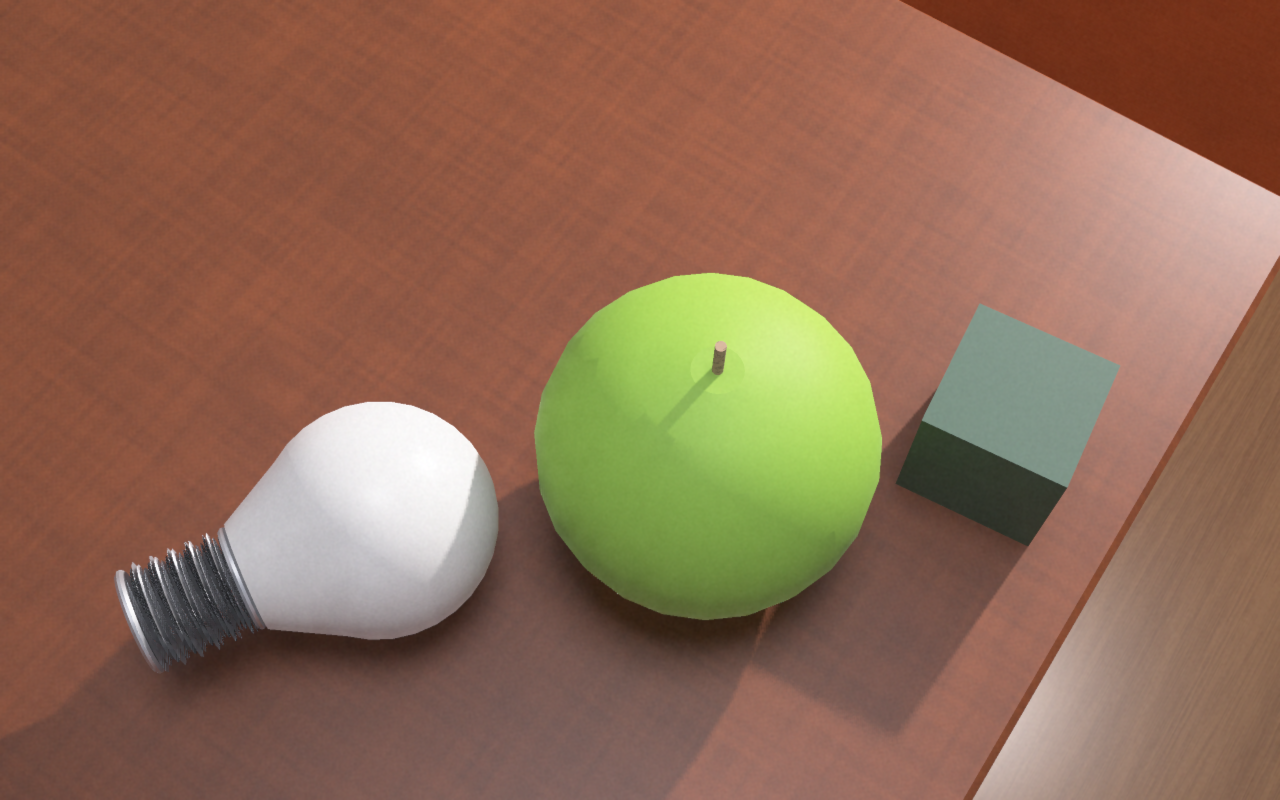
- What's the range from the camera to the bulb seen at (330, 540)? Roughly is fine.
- 326 mm
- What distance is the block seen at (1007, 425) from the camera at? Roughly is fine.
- 357 mm
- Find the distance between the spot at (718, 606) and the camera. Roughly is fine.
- 333 mm
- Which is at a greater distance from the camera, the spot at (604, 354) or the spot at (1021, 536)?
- the spot at (1021, 536)
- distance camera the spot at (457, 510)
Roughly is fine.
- 334 mm
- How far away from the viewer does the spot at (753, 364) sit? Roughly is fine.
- 321 mm
